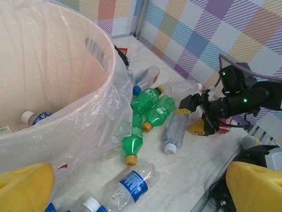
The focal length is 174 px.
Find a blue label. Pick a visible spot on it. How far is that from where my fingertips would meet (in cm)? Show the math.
Where the fingertips would meet: at (140, 172), depth ≈ 9.3 cm
Blue label: at (131, 184), depth ≈ 36.5 cm
Forward = object depth - fingertip depth = 36.5 - 9.3 = 27.2 cm
Right of the fingertips ≈ -1.6 cm
Down from the fingertips ≈ 13.0 cm
Straight-line distance = √(forward² + right² + down²) = √(27.2² + (-1.6)² + 13.0²) = 30.2 cm
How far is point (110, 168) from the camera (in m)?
0.432
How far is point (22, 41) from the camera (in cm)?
31.4
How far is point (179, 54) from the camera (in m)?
0.837
